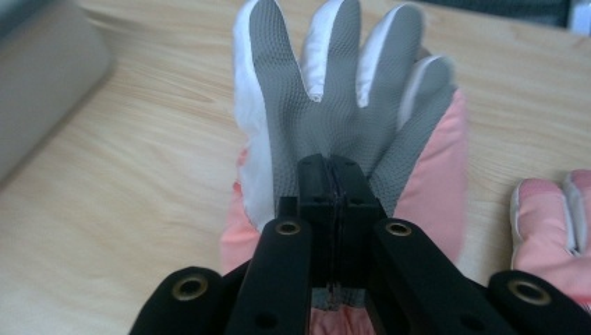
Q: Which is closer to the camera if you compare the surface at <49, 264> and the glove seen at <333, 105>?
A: The glove seen at <333, 105>.
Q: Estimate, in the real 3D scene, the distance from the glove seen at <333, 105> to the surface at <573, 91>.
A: Approx. 0.224 m.
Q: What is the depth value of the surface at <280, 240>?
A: Approx. 0.067 m.
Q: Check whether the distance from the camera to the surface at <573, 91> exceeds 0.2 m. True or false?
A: True.
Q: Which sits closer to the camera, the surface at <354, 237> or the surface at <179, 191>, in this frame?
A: The surface at <354, 237>.
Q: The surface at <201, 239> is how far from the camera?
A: Approx. 0.201 m.
